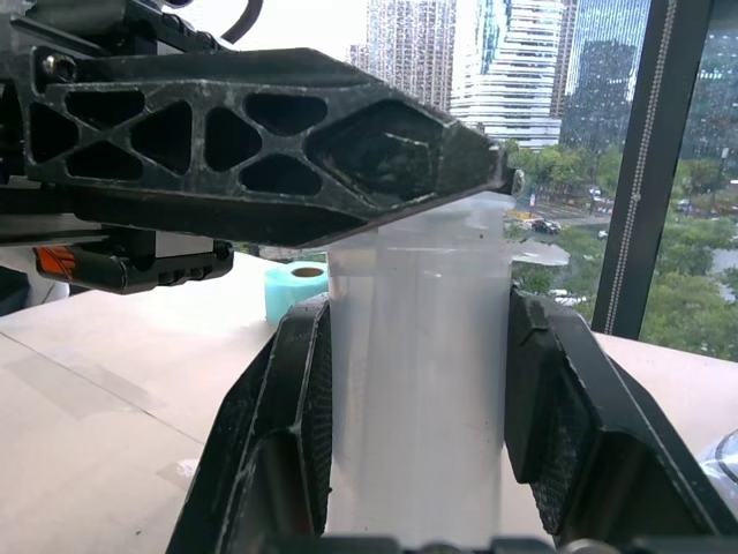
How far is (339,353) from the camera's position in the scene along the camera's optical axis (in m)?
0.086

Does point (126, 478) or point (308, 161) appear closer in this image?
point (308, 161)

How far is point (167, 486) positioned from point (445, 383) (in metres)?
0.260

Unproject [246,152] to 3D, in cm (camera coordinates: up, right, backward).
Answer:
(1.8, -1.6, -6.5)

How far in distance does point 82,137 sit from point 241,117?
26mm

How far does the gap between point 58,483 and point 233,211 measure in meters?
0.304

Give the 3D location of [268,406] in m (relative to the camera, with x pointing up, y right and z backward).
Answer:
(-0.018, -0.013, -0.062)

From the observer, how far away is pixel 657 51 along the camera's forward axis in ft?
1.986

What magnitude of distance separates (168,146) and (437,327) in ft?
0.169

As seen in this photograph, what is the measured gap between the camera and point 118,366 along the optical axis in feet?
1.354

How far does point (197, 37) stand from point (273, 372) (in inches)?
2.88

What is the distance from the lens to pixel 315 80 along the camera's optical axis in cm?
6.2

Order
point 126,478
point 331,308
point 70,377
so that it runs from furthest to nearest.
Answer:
point 70,377, point 126,478, point 331,308

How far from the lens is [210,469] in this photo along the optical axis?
0.056m

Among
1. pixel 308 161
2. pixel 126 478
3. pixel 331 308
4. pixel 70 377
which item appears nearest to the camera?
pixel 308 161

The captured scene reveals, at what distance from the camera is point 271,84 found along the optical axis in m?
0.062

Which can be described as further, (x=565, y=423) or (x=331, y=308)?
(x=331, y=308)

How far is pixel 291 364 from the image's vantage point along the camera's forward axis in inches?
2.72

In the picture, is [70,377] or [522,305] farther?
[70,377]

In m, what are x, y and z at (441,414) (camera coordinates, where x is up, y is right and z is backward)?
(-0.025, 0.014, -0.083)

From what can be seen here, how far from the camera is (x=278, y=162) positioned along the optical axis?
6.4 centimetres

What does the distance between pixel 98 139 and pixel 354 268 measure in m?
0.044

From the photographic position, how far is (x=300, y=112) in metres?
0.063
